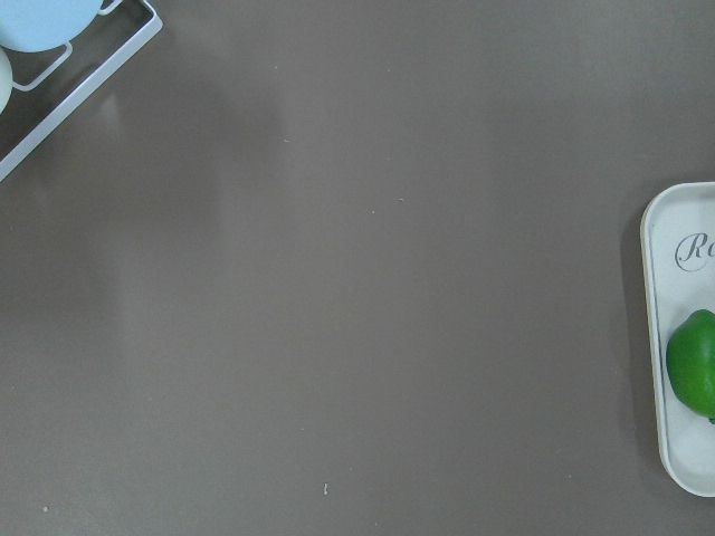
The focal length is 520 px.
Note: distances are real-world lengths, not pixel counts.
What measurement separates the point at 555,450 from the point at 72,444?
0.332 metres

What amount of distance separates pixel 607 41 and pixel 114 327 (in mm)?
404

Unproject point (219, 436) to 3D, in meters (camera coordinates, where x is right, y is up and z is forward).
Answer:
(-0.094, -0.112, 0.353)

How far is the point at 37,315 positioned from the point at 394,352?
243 mm

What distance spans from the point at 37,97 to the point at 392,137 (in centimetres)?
24.3

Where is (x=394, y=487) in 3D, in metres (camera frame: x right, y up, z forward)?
(0.026, -0.150, 0.360)

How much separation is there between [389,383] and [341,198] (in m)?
0.134

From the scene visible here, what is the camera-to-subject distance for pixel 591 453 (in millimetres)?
369

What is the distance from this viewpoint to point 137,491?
0.348 m

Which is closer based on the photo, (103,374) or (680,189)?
(103,374)

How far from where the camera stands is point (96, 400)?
13.70 inches

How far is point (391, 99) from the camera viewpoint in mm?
367

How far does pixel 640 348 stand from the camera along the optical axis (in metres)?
0.374

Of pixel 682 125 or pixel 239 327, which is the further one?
pixel 682 125

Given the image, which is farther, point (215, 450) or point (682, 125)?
point (682, 125)

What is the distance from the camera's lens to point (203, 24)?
36.0 centimetres

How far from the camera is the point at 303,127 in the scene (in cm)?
36.3

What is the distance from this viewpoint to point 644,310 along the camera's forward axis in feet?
1.231

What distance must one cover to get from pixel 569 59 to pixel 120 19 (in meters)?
0.318

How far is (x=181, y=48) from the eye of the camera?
1.177 feet

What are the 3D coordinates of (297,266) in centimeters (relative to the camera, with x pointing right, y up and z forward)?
(-4.2, 0.3, 36.0)
